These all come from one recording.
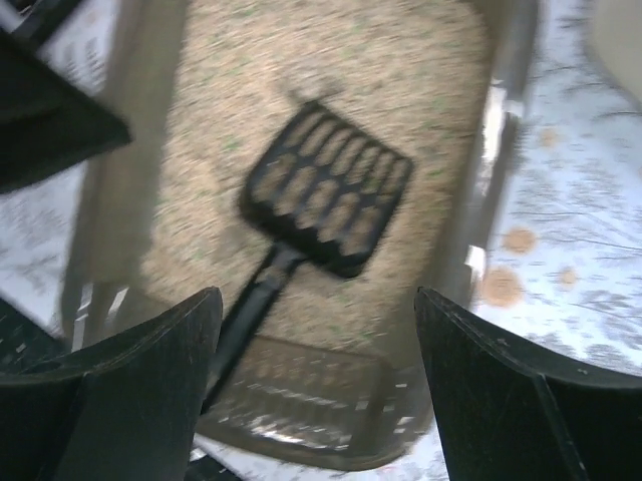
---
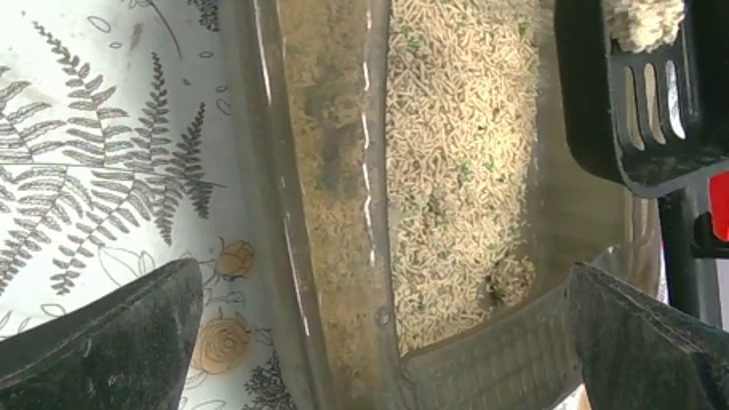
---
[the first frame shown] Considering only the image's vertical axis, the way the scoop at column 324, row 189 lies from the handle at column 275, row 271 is up.
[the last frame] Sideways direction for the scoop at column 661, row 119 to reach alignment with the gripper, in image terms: left.
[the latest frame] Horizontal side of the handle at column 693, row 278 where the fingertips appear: left
